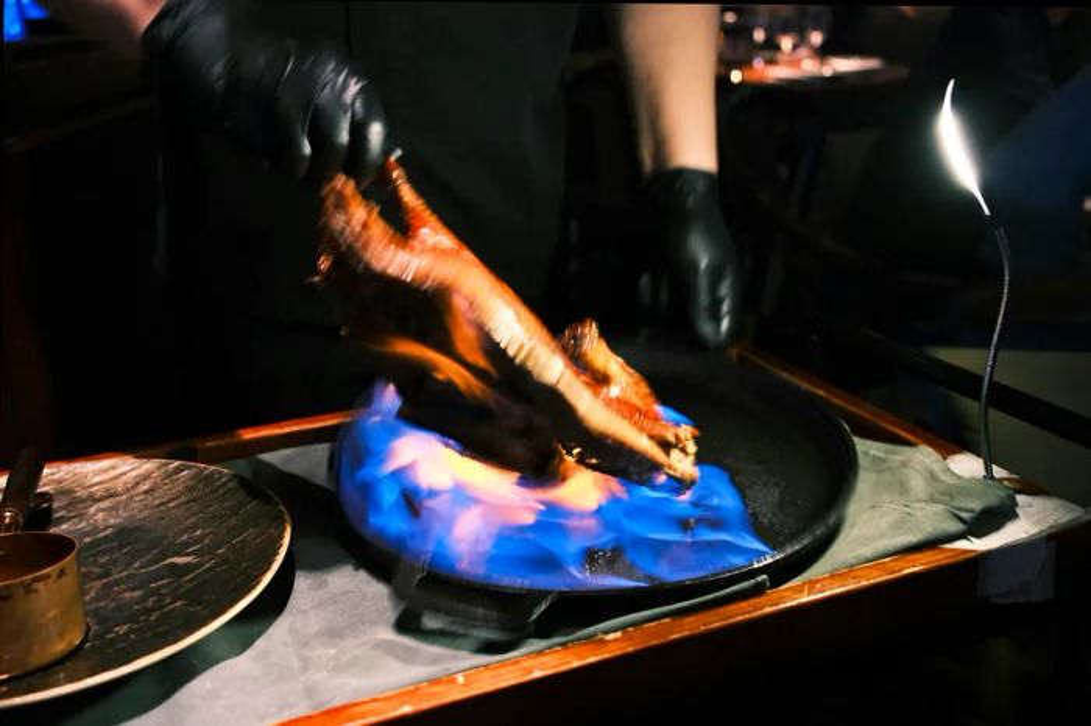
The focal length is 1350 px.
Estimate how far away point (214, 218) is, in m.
1.148
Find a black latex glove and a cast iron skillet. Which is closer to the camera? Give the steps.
Black latex glove: at (694, 256), depth ≈ 108.2 cm
Cast iron skillet: at (734, 438), depth ≈ 97.6 cm
Depths: 97.6 < 108.2
Closer: cast iron skillet
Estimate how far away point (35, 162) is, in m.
1.422
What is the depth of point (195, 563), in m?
0.782
